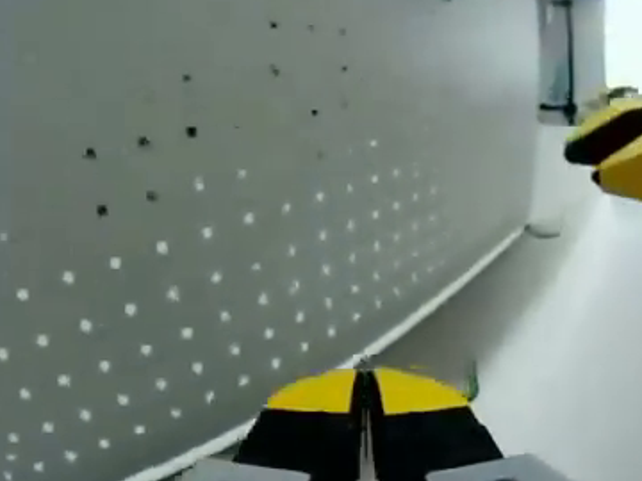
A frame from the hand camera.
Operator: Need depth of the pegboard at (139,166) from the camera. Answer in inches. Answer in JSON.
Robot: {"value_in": 6.2}
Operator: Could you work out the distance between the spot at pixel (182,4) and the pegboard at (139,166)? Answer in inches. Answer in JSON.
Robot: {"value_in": 3.1}
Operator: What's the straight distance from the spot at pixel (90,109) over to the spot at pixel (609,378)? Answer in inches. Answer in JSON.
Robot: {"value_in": 15.3}
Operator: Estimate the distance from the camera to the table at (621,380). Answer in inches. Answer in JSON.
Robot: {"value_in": 8.8}
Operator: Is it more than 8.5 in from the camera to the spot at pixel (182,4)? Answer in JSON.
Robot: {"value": false}
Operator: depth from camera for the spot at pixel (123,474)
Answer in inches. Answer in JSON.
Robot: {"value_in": 7.4}
